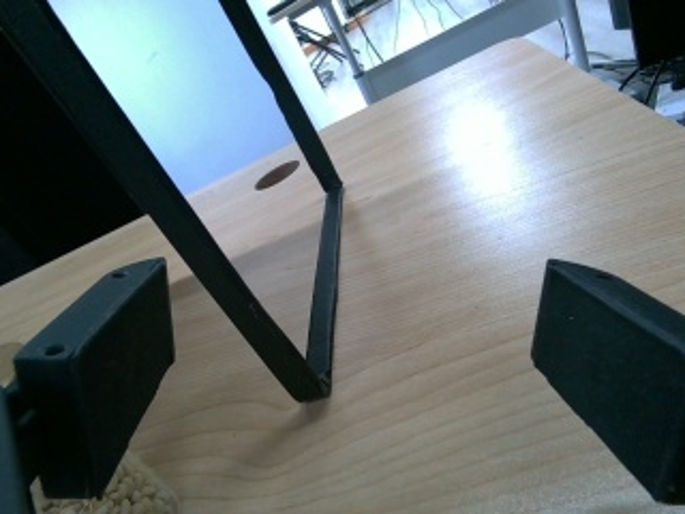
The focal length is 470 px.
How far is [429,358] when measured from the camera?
175 mm

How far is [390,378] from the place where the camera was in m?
0.17

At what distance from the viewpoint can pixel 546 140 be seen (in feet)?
0.87

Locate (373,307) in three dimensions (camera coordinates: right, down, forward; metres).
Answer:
(0.014, 0.023, 0.214)

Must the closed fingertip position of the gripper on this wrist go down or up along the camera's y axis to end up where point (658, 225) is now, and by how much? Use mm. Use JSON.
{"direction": "up", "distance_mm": 20}

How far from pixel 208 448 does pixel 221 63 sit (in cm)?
171.8

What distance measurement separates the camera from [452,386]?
160 mm

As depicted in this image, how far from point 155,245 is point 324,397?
1.077ft

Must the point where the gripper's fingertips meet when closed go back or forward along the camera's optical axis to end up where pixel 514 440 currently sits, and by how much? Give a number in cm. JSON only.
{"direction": "forward", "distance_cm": 2.3}

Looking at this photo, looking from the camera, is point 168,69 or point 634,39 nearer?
point 634,39

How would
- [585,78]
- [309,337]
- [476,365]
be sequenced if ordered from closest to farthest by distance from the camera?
[476,365]
[309,337]
[585,78]

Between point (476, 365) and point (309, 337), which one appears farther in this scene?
point (309, 337)

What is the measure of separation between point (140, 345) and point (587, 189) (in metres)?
0.20

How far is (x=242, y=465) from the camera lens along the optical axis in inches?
6.78

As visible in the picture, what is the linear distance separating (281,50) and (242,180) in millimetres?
1606

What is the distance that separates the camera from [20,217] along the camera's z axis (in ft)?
4.70

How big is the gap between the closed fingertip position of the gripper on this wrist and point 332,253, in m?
0.15

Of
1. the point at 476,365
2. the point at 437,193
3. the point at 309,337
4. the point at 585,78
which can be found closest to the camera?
the point at 476,365

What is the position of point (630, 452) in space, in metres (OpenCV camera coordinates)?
(0.043, 0.030, 0.073)

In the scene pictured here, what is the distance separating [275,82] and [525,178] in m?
0.17

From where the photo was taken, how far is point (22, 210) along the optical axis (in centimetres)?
143.5

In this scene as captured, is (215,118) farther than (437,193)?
Yes

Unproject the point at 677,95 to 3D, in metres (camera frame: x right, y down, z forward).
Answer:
(1.040, -0.504, 1.514)

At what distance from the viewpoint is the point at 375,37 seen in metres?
2.15

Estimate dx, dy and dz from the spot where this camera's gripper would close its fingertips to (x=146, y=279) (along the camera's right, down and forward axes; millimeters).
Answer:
(-40, -4, -22)

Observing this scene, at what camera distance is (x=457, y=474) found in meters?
0.14

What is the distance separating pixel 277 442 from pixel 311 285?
0.318 ft
